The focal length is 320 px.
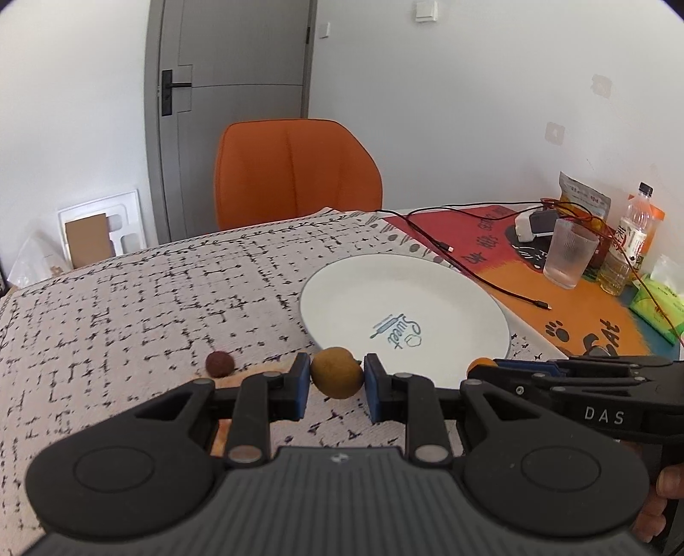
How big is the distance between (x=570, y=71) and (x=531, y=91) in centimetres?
14.3

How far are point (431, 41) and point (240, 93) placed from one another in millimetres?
993

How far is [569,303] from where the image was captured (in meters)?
0.412

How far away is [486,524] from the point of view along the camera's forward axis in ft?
0.121

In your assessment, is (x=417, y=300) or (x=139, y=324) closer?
(x=139, y=324)

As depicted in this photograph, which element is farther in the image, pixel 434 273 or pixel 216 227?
pixel 216 227

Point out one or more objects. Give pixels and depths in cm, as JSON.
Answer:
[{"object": "dark red fruit", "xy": [219, 364], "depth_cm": 24.5}, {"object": "white plate", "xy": [470, 294], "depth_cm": 33.9}, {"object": "brownish-yellow fruit", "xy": [337, 378], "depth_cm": 14.1}, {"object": "patterned tablecloth", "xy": [128, 308], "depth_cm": 30.8}]

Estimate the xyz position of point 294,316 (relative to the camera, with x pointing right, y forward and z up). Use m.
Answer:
(-0.046, 0.330, -0.033)

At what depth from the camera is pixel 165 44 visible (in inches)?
39.63

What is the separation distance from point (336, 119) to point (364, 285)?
1.346 meters

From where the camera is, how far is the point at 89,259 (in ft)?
4.122

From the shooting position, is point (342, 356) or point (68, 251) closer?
point (342, 356)

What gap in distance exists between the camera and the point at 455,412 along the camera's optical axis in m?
0.095

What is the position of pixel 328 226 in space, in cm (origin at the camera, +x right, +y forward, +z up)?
(-1.9, 53.4, 10.0)

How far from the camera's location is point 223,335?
293 millimetres

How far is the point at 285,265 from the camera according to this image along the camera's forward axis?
1.343 ft

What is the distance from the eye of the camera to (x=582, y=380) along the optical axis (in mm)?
117

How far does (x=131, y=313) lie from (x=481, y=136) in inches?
38.74
